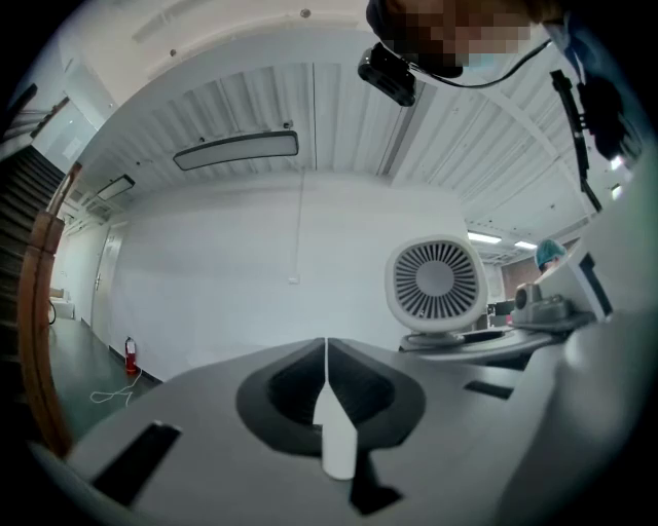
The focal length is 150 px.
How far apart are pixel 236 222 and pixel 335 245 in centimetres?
102.4

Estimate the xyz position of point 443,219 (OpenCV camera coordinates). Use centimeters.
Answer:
(134.4, -51.6, 153.3)

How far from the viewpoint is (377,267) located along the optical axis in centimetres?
132.8

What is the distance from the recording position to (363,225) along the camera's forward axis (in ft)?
4.74

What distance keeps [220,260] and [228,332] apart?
663mm

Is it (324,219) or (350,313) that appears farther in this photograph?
(324,219)

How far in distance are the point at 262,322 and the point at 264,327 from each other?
4.5cm

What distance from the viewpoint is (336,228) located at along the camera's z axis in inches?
56.03

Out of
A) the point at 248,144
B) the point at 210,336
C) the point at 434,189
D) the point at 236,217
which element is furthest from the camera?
the point at 434,189

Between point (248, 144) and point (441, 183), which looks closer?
point (248, 144)

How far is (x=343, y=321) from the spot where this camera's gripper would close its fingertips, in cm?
115.4

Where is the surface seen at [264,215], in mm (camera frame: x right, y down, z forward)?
(-634, -481, 1444)

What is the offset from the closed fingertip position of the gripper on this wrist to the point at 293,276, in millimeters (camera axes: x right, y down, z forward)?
(-300, 60, 1165)

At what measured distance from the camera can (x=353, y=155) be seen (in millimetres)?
1446

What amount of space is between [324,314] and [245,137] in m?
1.52

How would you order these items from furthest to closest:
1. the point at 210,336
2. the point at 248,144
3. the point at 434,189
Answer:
the point at 434,189 → the point at 210,336 → the point at 248,144

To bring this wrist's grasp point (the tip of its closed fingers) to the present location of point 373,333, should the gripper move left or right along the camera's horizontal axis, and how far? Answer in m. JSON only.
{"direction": "right", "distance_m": 0.357}

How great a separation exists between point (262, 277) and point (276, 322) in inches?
15.32

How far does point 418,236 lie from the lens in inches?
56.66

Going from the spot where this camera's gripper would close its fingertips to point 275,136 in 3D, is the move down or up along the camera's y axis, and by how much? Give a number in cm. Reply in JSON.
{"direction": "up", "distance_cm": 97.1}

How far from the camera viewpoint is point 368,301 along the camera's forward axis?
1.24 metres

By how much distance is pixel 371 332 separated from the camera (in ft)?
3.83

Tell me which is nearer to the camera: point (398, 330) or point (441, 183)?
point (398, 330)

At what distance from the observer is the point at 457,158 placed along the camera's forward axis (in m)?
1.27

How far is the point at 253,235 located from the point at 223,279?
0.49 metres

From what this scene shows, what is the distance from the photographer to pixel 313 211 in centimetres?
147.2

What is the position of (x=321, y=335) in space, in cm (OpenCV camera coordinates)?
(-5.6, 56.3, 114.4)
